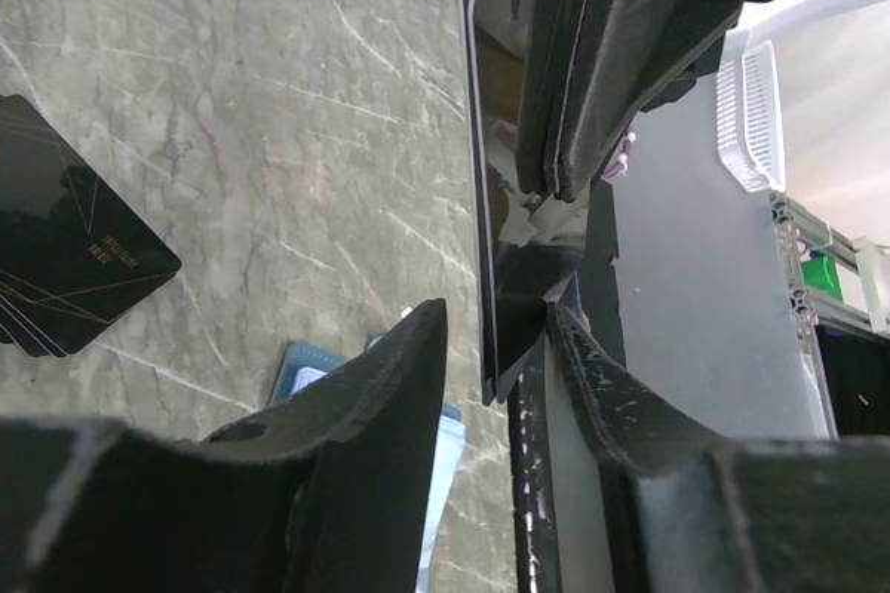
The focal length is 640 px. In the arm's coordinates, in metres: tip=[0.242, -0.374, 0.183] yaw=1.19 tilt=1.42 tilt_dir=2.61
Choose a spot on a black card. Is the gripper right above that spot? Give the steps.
Black card: at (0, 189)
Spot straight below the gripper: (494, 316)
Error right in the picture ≈ -0.091 m
Error up in the picture ≈ 0.064 m
Picture right, in the arm's axes = (cos(yaw), sin(yaw)) = (cos(1.19), sin(1.19)) = (0.372, 0.928)
Picture up, in the arm's axes = (-sin(yaw), cos(yaw)) = (-0.928, 0.372)
Move = error right × picture right + error up × picture up = -0.091 × (0.372, 0.928) + 0.064 × (-0.928, 0.372) = (-0.093, -0.061) m
Target = tip + move = (0.242, -0.374) + (-0.093, -0.061) = (0.149, -0.435) m
Length of the move = √((-0.093)² + (-0.061)²) = 0.111 m
Lined up (within 0.02 m)? 0.111 ≥ 0.02, so no
